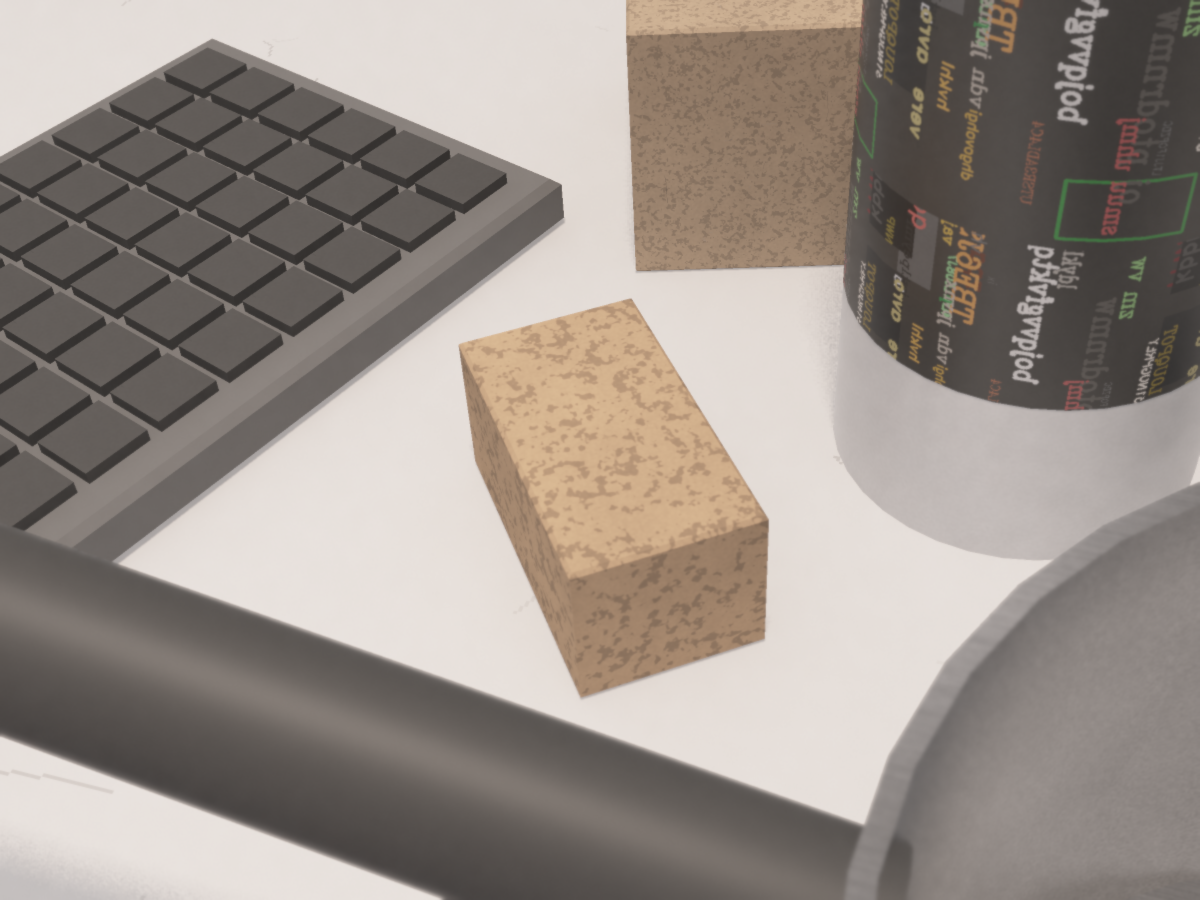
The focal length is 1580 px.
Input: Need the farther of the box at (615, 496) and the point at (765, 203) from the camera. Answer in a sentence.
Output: The point at (765, 203), it's more distant.
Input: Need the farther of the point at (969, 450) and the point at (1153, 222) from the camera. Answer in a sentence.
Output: The point at (969, 450), it's more distant.
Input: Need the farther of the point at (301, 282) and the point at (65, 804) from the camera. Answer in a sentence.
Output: The point at (301, 282), it's more distant.
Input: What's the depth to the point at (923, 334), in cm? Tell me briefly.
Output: Roughly 28.8 cm from the viewpoint.
